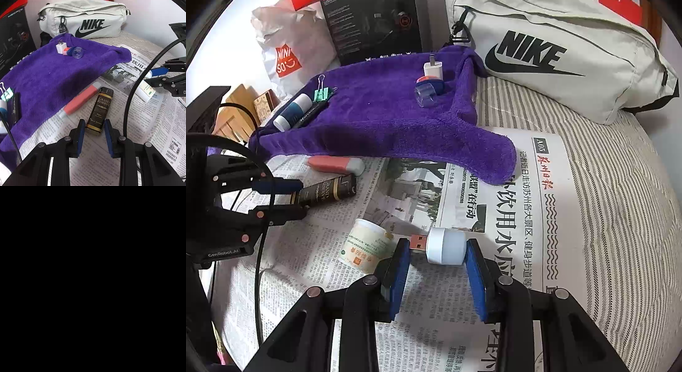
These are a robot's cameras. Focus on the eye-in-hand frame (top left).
deeper object, point (87, 41) vs the black-and-gold rectangular lighter at (100, 109): point (87, 41)
deeper object, point (109, 106) vs point (141, 41): point (141, 41)
deeper object, point (130, 145) vs point (65, 57): point (65, 57)
deeper object, point (90, 56) vs point (151, 111): point (90, 56)
dist point (87, 41) to the black-and-gold rectangular lighter at (100, 109) (cm): 19.5
point (130, 145) ↔ point (141, 41) distance (cm): 46.3
Euclidean point (90, 56)–point (151, 111) (cm): 19.0
